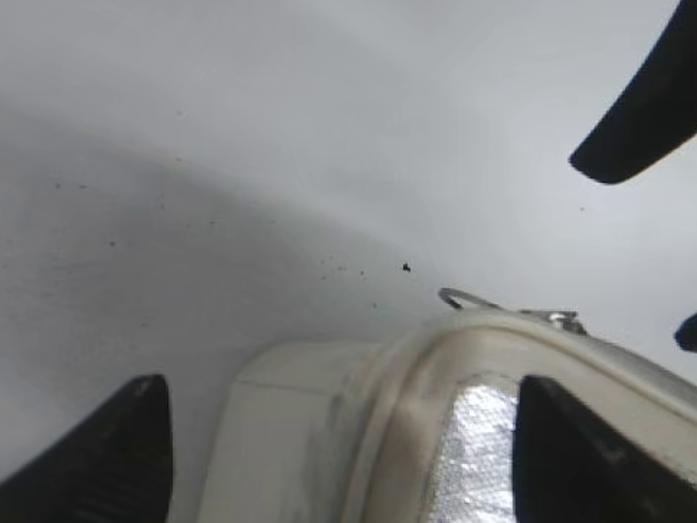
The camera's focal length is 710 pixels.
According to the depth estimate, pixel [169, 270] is 27.9 centimeters from the camera.
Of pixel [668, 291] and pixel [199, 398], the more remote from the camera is pixel [668, 291].
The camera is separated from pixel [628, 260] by 33.7 centimeters.
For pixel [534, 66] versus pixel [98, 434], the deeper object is pixel [534, 66].
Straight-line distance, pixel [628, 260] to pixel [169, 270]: 21.0 centimeters.
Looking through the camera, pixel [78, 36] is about 28.5 centimeters away.
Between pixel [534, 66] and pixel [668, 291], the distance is 12.3 centimeters.
